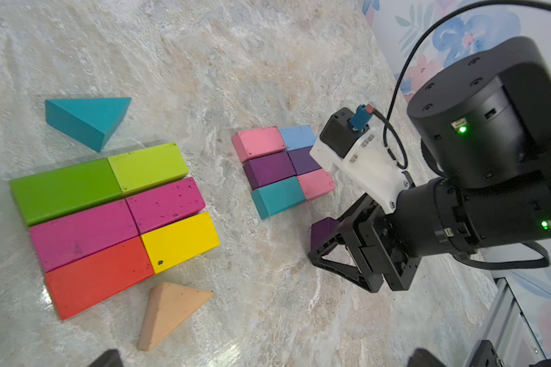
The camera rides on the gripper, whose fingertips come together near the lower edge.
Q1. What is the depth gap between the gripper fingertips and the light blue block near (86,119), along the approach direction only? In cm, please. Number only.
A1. 15.2

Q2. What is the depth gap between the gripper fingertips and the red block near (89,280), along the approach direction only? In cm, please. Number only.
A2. 8.8

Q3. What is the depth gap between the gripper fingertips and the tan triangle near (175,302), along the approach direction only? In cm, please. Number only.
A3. 9.1

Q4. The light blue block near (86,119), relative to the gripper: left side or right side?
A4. left

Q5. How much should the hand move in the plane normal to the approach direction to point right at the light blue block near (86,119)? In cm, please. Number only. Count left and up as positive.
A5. [13.1, 3.4]

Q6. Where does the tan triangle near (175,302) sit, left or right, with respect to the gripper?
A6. left

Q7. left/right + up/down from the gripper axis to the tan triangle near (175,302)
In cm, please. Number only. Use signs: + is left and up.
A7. [6.5, -7.1]

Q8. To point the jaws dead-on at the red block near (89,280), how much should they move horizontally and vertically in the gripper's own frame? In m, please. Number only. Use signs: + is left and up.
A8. [0.117, -0.049]

